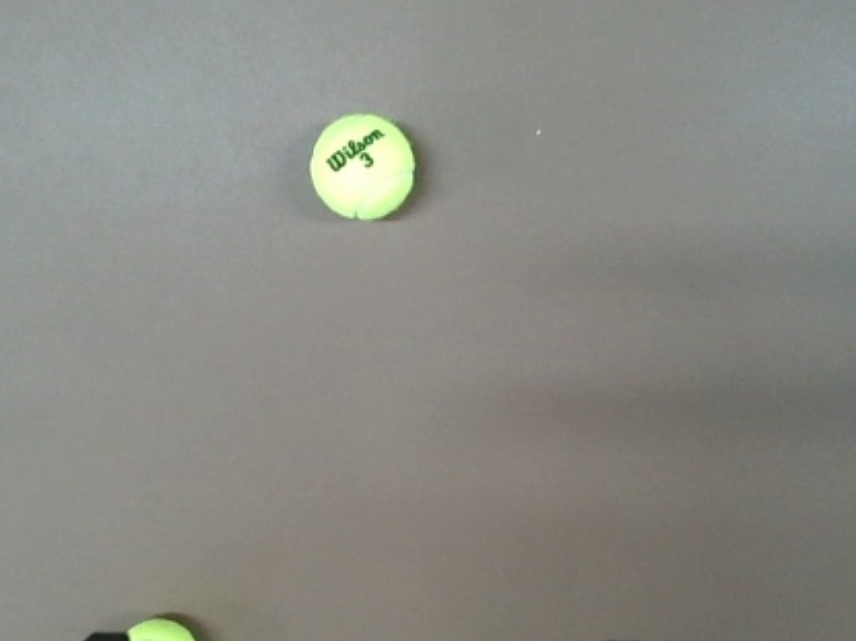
- Quick check: the ball at [364, 163] wider than 10 cm? (Y/N)
= N
- How far off is the ball at [364, 163] from whoever took this picture? Measure in centimeters. No need to be exact. Digits only.
= 51
